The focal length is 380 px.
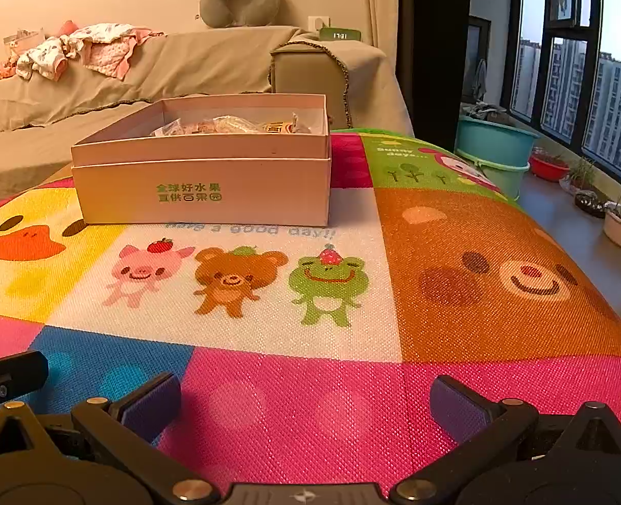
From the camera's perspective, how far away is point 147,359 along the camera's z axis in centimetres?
16.2

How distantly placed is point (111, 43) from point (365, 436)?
1.638 m

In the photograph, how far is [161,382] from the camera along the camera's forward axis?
0.385ft

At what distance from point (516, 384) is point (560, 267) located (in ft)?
0.411

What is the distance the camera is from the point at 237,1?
1300 millimetres

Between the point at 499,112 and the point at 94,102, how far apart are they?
3.385 metres

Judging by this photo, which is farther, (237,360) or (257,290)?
(257,290)

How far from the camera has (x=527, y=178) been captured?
2.162 meters

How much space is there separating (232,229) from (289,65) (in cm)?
60.2

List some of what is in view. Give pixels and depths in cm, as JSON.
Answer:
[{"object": "colourful cartoon play mat", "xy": [310, 392], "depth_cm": 15.0}, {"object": "sofa", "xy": [44, 111], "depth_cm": 131.5}, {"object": "open pink cardboard box", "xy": [202, 182], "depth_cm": 25.7}]

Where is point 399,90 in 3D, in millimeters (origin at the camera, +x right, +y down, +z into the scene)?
(186, -345, 741)

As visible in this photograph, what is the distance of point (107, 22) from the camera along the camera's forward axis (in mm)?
1347

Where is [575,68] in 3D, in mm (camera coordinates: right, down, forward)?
(2054, -1501, 2193)

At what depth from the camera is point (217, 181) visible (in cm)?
25.7

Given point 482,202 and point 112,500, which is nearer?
point 112,500

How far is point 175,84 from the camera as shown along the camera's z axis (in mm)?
1300

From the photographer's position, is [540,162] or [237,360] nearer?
[237,360]

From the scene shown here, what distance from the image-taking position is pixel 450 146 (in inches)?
52.46
